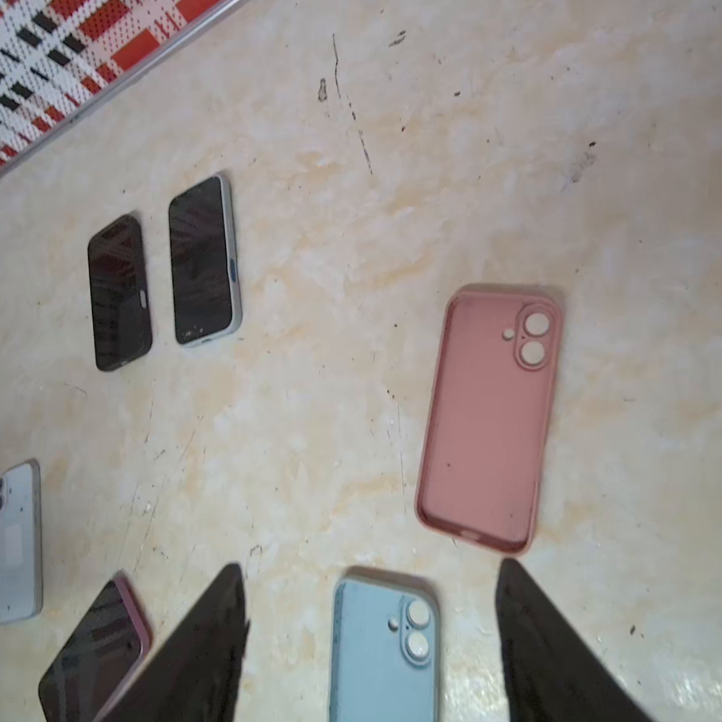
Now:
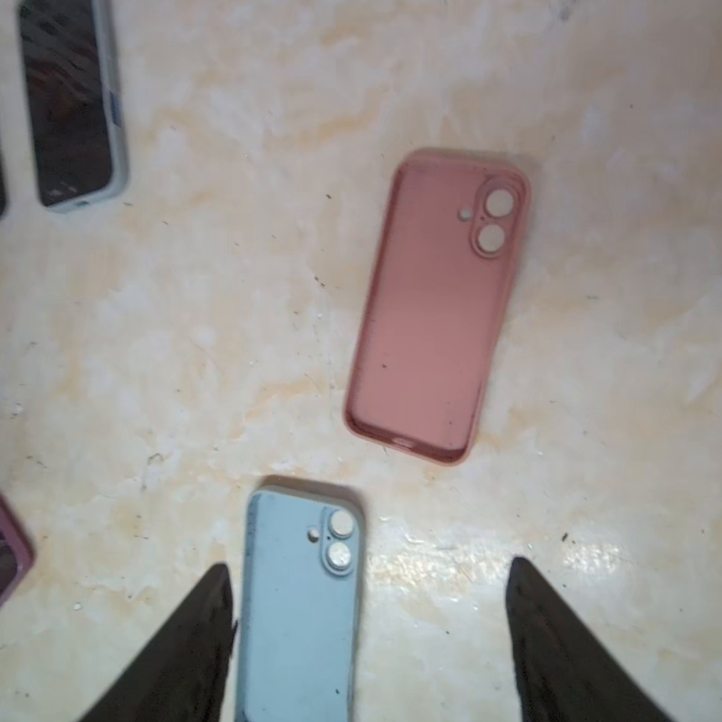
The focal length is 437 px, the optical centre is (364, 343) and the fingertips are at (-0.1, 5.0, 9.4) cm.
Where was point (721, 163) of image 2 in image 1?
out of view
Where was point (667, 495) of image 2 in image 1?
out of view
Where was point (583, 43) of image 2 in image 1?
[593, 197]
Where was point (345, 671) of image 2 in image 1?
out of view
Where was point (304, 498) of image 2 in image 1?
[384, 587]
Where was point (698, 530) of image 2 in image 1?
out of view
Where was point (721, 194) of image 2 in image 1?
out of view
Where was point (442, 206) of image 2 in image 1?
[489, 329]
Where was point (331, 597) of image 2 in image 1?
[411, 687]
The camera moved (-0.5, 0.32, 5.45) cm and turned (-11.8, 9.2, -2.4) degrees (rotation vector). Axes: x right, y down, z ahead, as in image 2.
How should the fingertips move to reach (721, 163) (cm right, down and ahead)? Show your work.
Same point in image 1: out of view, so can't triangulate
Depth ≈ 20.5 cm
Right of the camera ≈ 16.7 cm
Down from the camera ≈ -7.9 cm
Offset = (right, down, depth) - fingertips = (16.7, -7.9, 20.5) - (-0.1, 5.0, 9.4) = (16.8, -12.9, 11.1) cm
Between the fingers? no
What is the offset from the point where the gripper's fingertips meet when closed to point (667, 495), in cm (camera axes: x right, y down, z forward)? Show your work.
Same point in image 1: out of view, so can't triangulate
Depth ≈ 21.1 cm
Right of the camera ≈ 14.6 cm
Down from the camera ≈ 6.9 cm
Offset = (right, down, depth) - fingertips = (14.6, 6.9, 21.1) - (-0.1, 5.0, 9.4) = (14.7, 1.9, 11.7) cm
Between the fingers? no
